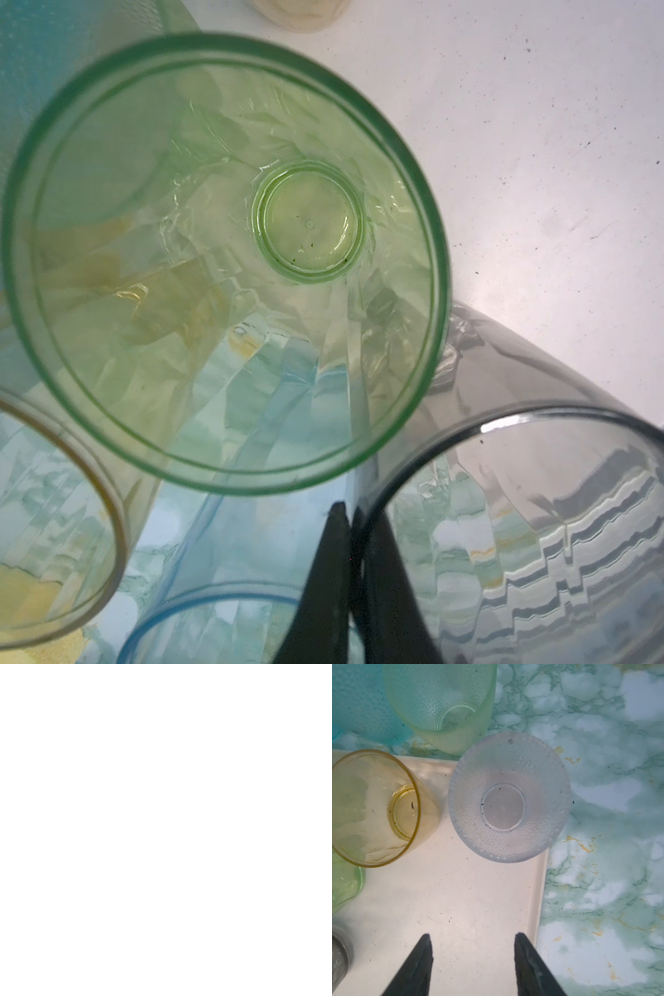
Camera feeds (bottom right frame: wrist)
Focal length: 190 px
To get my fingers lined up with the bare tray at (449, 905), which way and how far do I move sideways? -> 21 mm to the left
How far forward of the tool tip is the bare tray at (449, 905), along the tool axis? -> 91 mm
